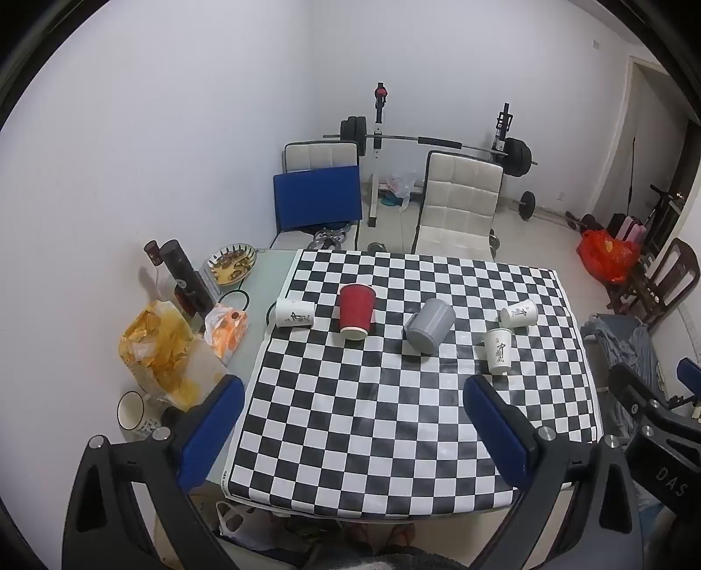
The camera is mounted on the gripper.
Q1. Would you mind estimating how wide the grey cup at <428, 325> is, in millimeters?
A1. 87 mm

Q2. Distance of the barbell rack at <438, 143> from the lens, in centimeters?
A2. 171.0 cm

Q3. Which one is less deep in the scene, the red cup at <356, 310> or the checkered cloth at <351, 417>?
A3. the checkered cloth

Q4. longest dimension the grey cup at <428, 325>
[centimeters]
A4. 12.7 cm

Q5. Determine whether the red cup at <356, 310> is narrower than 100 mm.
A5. yes

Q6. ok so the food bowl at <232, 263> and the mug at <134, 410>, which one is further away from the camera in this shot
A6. the food bowl

